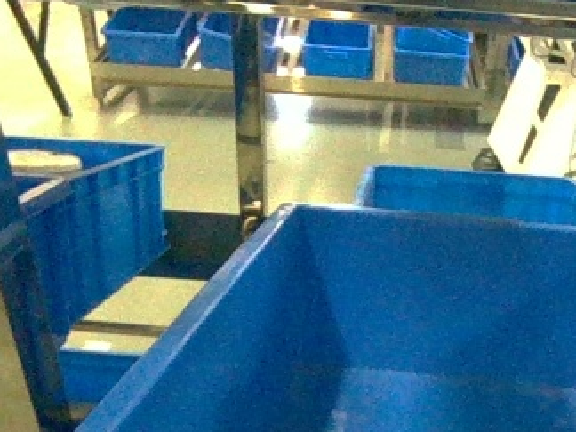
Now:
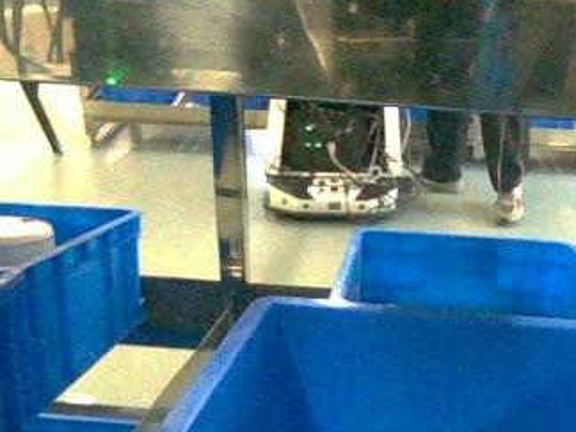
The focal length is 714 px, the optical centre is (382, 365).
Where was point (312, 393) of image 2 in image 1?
[332, 293]
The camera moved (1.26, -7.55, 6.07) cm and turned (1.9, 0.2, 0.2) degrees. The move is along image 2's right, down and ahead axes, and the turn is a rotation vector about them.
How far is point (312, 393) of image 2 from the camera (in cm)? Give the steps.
In image 1: (332, 293)
Lens distortion: small
With the camera's turn undone = (332, 293) rotated by (-1.9, -0.2, -0.2) degrees = (329, 317)
Disparity in y = 317 - 393 = -76 px
Pixels from centre = 317 - 365 = -48 px
Depth = (focal length × move down - pixels from centre × move ahead) / disparity = (714 × (-7.55) - (-48) × 6.07) / (-76) = (-5390.7 - (-291.36)) / (-76) = -5099.34 / (-76) = 67.1 cm
